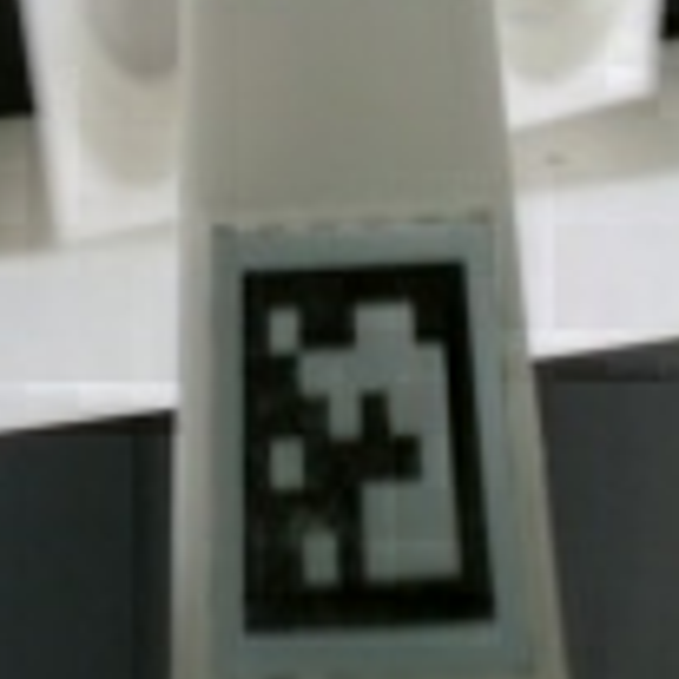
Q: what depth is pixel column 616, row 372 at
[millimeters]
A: 239 mm.
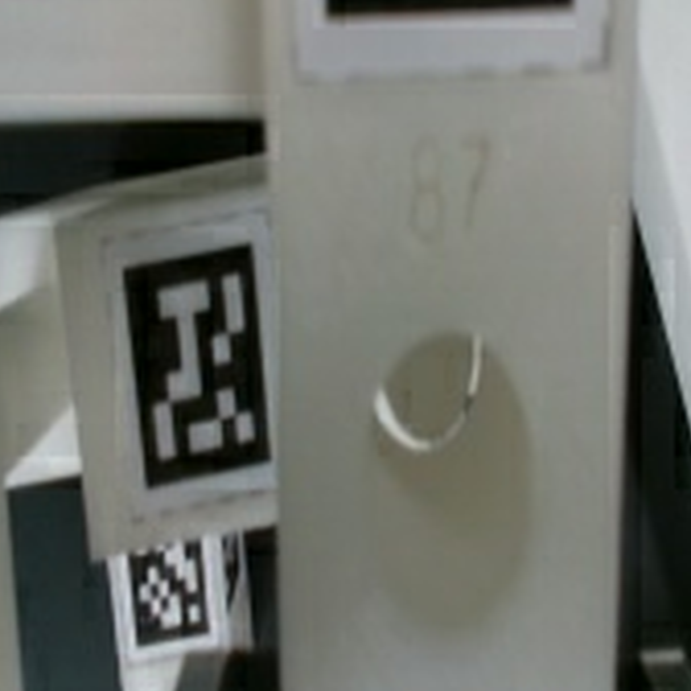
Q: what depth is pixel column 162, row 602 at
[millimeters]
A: 183 mm.
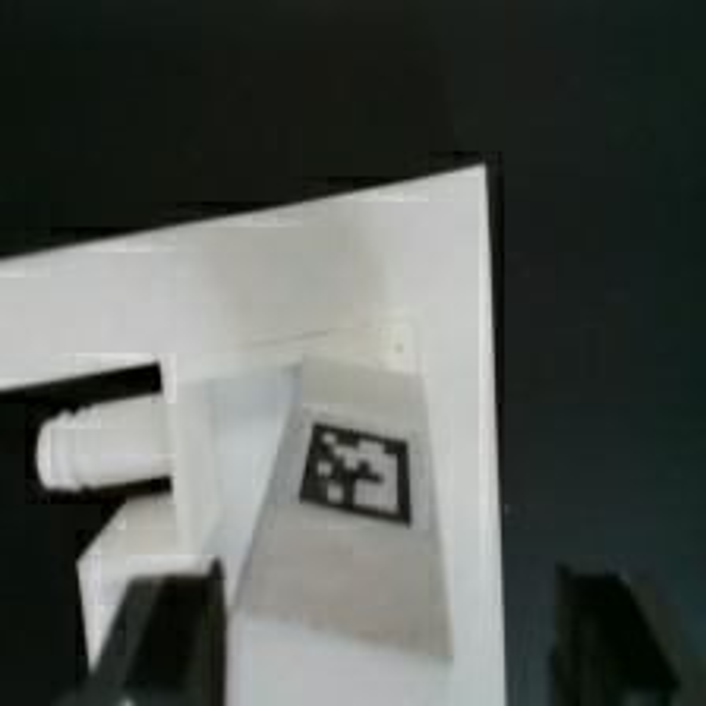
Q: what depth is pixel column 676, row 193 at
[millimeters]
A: 157 mm.
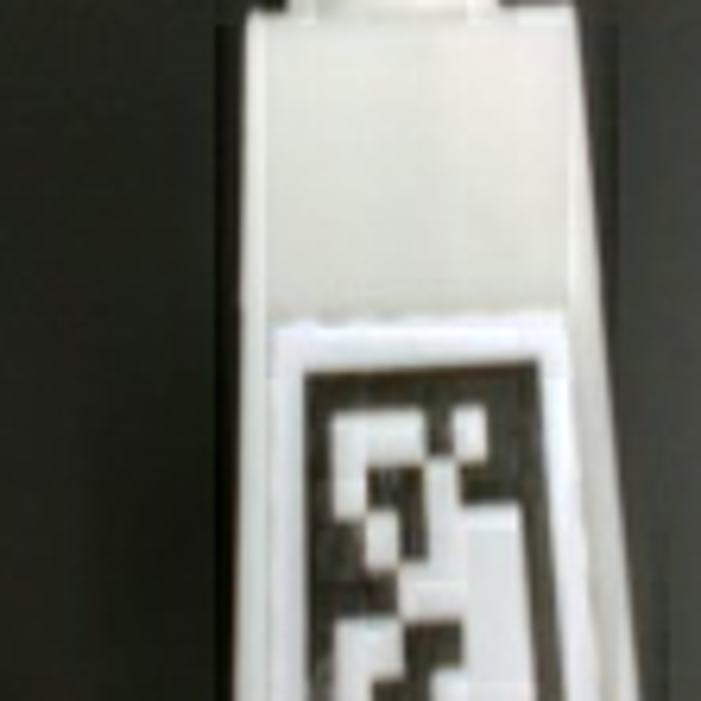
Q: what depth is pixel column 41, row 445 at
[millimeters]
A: 151 mm.
